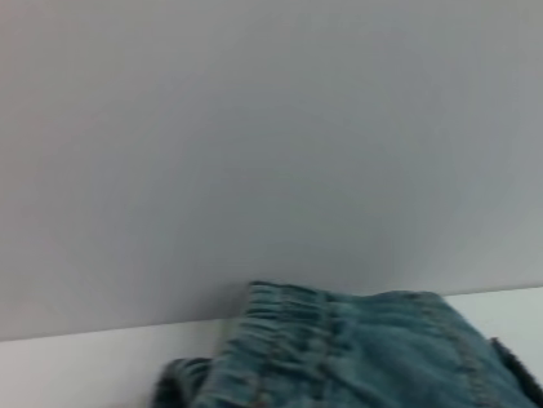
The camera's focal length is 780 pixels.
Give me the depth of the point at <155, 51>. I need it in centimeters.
About 29.9 centimeters.
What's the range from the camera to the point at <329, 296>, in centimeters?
About 38.6 centimeters.
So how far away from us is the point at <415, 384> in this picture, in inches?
About 12.1 inches.
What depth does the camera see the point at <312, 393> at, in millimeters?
About 288 millimeters.
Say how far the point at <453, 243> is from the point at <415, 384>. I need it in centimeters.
About 15.2 centimeters.
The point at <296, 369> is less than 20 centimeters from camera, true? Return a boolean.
False
